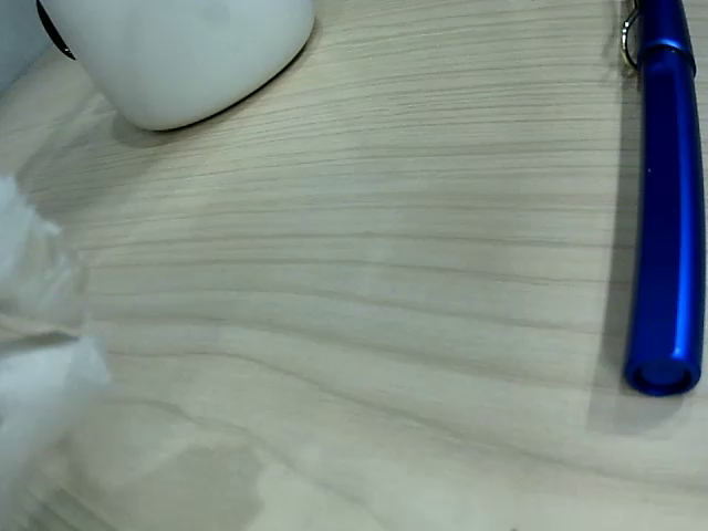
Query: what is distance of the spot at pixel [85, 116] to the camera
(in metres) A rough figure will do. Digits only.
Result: 0.27
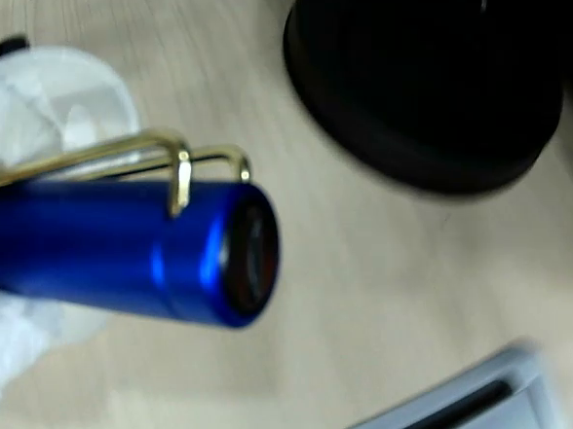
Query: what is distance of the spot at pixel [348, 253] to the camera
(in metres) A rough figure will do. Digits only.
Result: 0.25
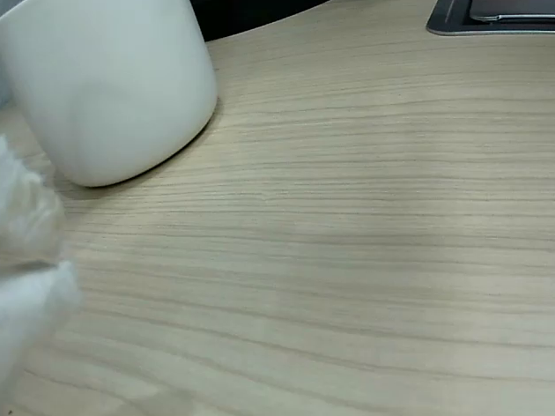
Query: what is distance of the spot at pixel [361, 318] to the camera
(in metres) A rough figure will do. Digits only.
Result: 0.11
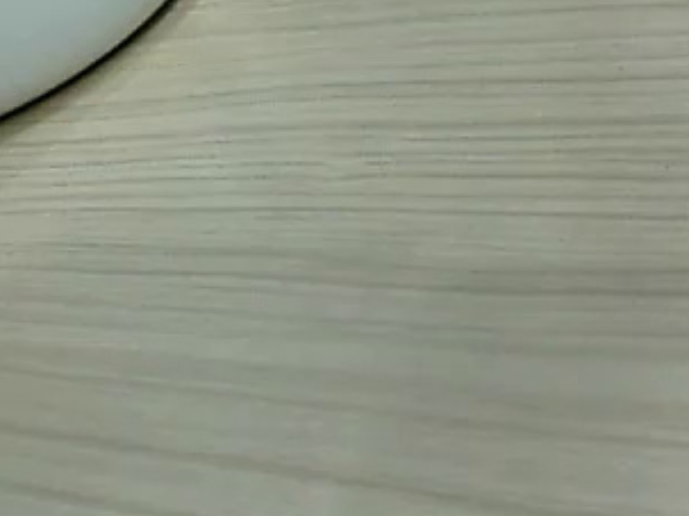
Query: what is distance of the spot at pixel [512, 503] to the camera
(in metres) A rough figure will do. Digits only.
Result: 0.11
